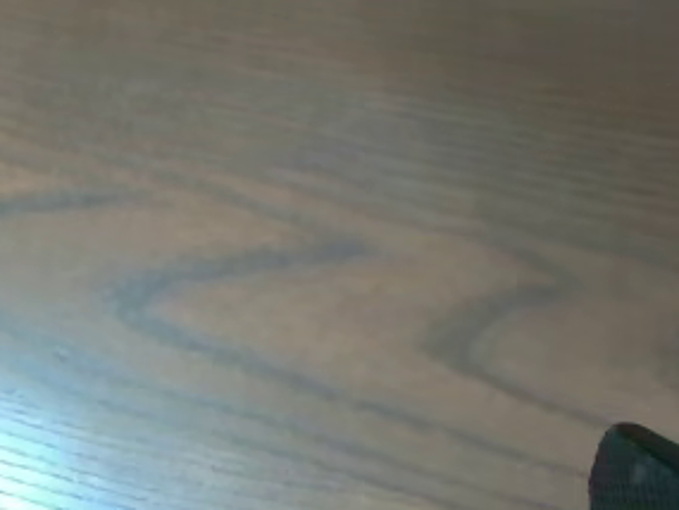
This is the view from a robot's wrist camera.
distance camera to point (606, 294) (centimetres)	33.8
3D distance between point (606, 294) and point (44, 406) (centimetres)	24.0
distance camera to point (520, 41) (centimetres)	35.1
